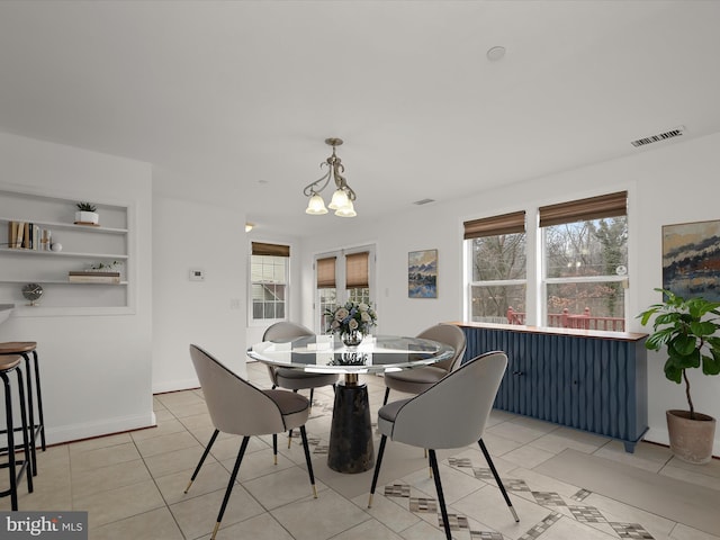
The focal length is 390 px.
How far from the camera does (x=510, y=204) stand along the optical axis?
4387mm

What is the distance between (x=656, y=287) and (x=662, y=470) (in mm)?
1428

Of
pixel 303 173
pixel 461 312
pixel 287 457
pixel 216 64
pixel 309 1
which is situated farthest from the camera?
pixel 461 312

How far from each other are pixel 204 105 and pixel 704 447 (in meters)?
4.27

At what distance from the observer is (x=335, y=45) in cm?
196

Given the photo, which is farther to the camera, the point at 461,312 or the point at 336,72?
the point at 461,312

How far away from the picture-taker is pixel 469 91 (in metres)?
2.40

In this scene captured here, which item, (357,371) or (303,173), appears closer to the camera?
(357,371)

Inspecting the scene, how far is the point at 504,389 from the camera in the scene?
396cm

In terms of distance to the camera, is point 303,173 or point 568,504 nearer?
point 568,504

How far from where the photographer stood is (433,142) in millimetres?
3189

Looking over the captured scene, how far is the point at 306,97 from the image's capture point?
245cm

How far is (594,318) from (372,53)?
3265mm

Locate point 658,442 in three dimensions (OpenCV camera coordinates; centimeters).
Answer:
(250, 144, 325)

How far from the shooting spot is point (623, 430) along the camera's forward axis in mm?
3096

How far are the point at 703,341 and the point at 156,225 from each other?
5.58 meters

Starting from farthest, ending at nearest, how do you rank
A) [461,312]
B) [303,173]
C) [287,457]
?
1. [461,312]
2. [303,173]
3. [287,457]

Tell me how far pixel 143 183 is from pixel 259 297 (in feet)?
12.9

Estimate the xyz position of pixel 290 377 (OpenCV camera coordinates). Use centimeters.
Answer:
(-58, 90, 325)

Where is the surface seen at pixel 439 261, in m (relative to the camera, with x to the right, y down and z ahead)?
(1.05, -0.11, 5.14)

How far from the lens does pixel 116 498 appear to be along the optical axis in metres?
2.32

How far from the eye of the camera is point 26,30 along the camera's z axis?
6.12 ft

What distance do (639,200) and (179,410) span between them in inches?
193
